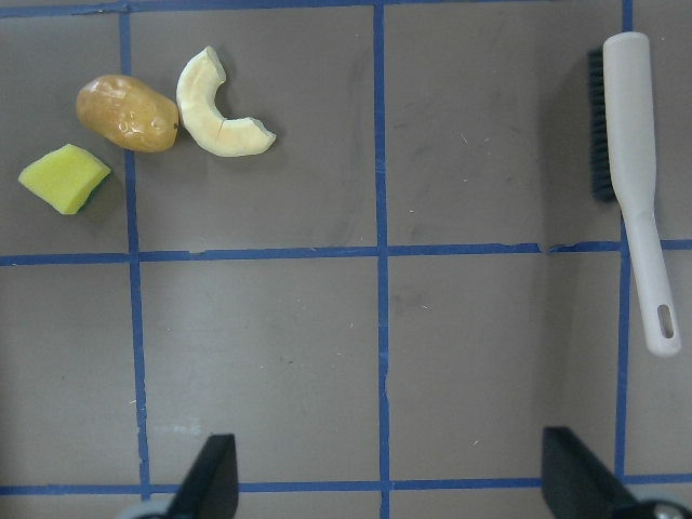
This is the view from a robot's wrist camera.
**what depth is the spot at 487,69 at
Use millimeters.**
474

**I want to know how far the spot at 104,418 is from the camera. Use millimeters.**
507

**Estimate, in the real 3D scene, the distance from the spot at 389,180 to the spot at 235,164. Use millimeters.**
150

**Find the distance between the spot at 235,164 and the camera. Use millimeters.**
486

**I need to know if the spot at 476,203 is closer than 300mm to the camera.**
No

